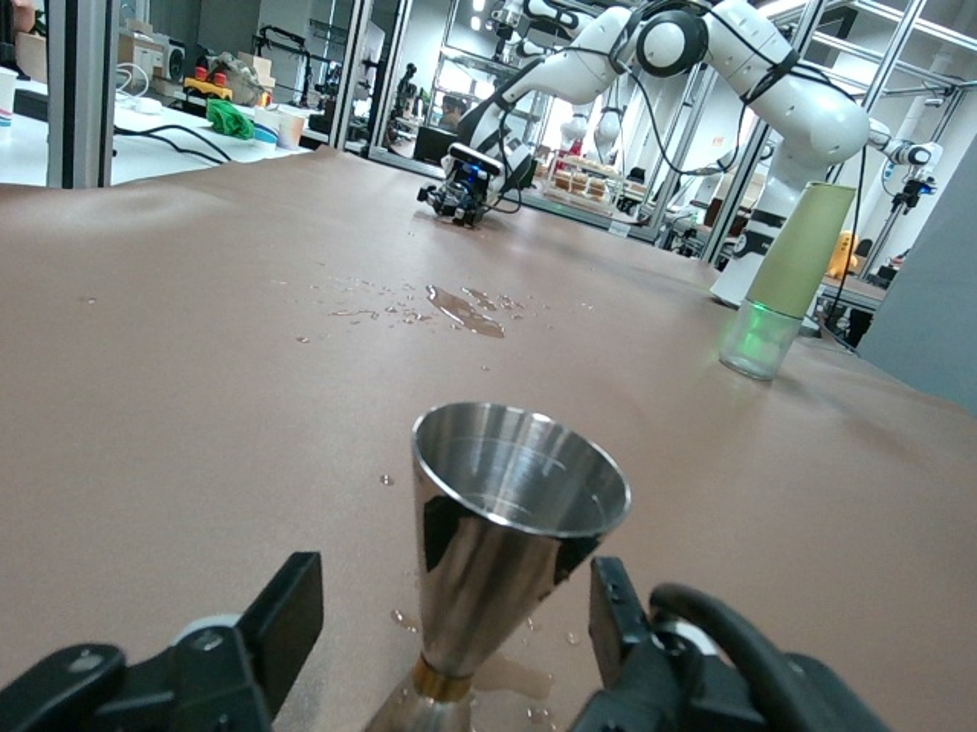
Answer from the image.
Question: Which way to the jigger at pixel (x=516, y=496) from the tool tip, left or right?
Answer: right

